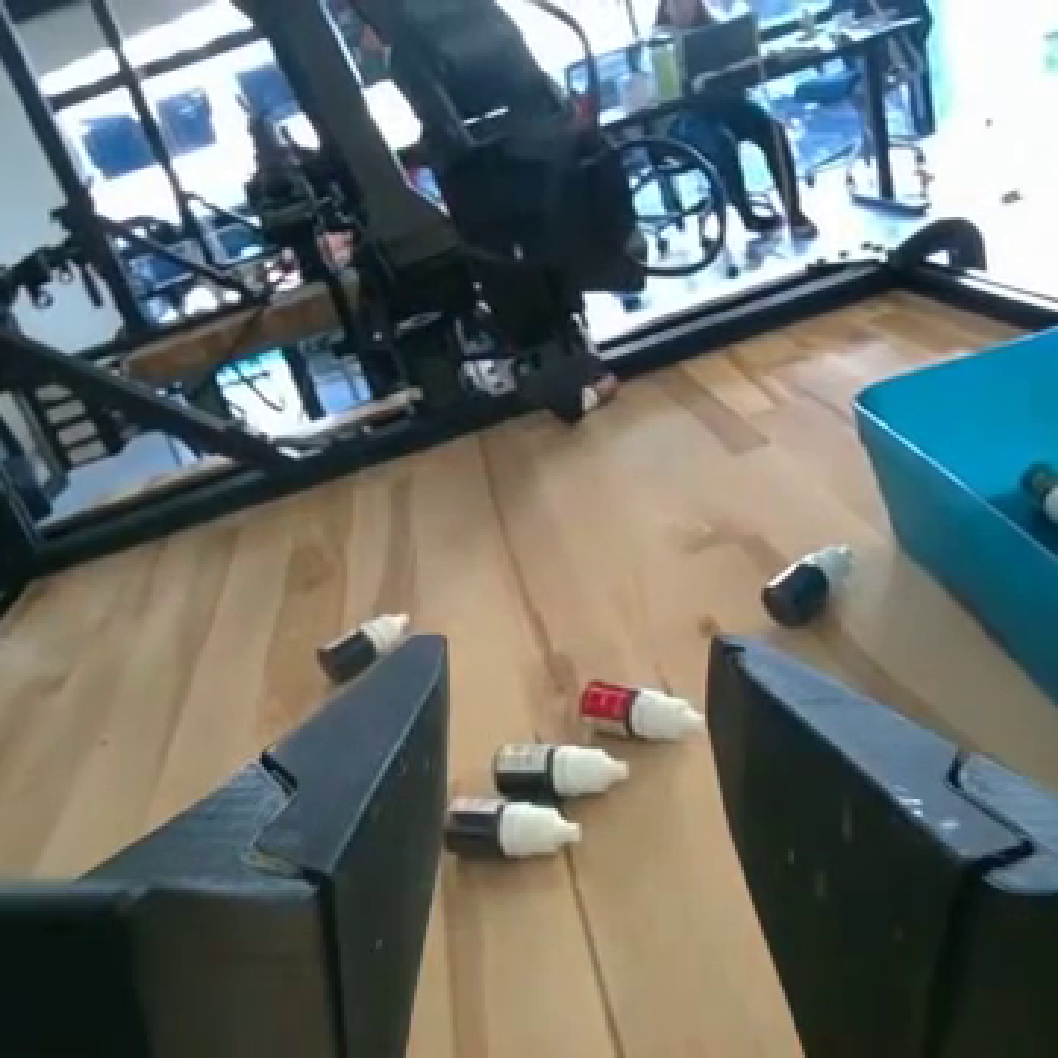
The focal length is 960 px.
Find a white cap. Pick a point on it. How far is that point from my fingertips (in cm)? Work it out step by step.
Where the fingertips would meet: at (604, 690), depth ≈ 10.9 cm
White cap: at (586, 768), depth ≈ 33.6 cm
Ahead = object depth − fingertip depth = 33.6 − 10.9 = 22.7 cm
Right of the fingertips ≈ 1.6 cm
Down from the fingertips ≈ 6.6 cm
Distance = √(ahead² + right² + down²) = √(22.7² + 1.6² + 6.6²) = 23.7 cm
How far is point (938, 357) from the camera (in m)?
0.60
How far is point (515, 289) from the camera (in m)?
0.60
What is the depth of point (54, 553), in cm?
75.4
